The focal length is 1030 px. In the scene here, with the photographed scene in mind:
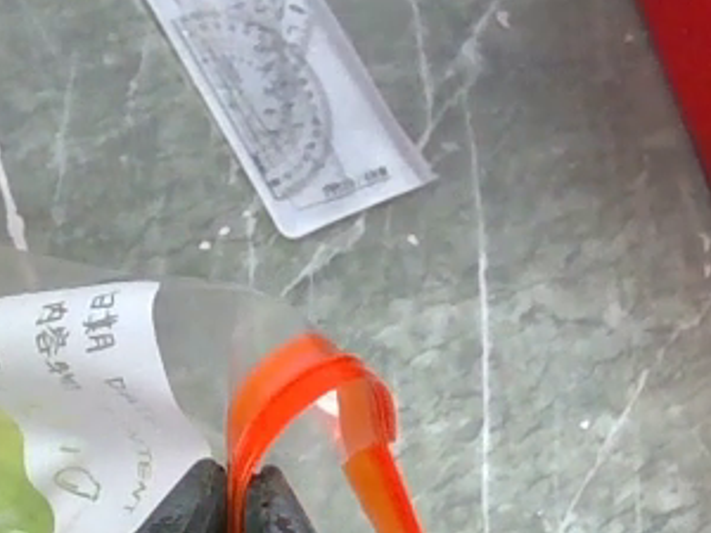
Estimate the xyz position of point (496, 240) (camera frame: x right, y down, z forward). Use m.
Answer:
(0.061, -0.011, 0.463)

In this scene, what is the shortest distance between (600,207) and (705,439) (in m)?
0.12

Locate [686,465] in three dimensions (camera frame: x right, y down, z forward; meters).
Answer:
(0.146, 0.089, 0.458)

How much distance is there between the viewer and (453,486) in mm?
405

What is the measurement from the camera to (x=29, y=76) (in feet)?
1.30

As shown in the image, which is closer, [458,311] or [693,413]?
[458,311]

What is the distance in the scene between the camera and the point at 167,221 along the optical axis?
0.40 meters

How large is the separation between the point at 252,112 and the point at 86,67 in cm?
7.0

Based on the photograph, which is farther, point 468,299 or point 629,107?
point 629,107

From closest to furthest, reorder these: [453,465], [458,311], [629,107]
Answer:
[453,465], [458,311], [629,107]

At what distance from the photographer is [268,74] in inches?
17.39

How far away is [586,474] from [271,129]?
19.6 cm

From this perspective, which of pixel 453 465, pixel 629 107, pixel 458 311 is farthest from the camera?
pixel 629 107

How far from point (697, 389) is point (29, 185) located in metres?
0.31

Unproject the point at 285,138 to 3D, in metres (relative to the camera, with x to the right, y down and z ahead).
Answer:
(-0.030, -0.053, 0.432)

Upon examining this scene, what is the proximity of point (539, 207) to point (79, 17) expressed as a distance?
218 millimetres

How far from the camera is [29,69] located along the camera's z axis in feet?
1.31

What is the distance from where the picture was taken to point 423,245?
0.45 m

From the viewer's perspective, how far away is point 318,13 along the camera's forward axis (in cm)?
46.9

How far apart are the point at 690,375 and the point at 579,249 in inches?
3.04

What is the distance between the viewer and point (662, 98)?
1.787 ft

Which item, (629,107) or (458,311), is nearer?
(458,311)

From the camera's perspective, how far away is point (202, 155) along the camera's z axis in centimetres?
41.6
